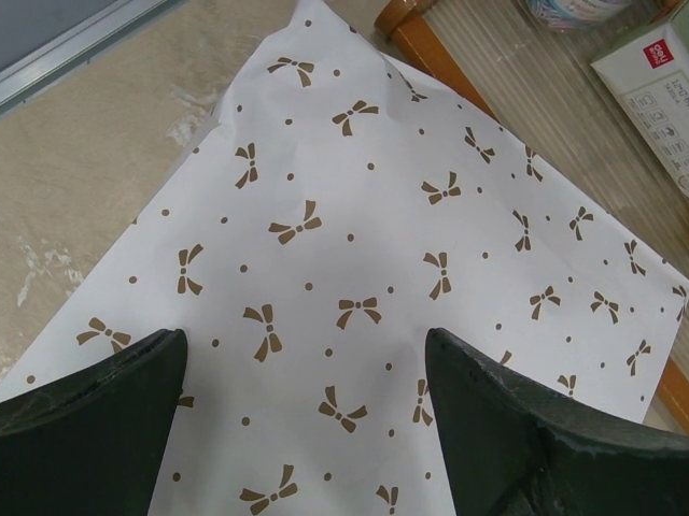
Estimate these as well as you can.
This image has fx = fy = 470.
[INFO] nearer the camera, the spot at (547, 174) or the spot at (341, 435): the spot at (341, 435)
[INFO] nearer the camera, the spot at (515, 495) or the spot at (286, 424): the spot at (515, 495)
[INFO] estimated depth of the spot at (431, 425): 15.8 centimeters
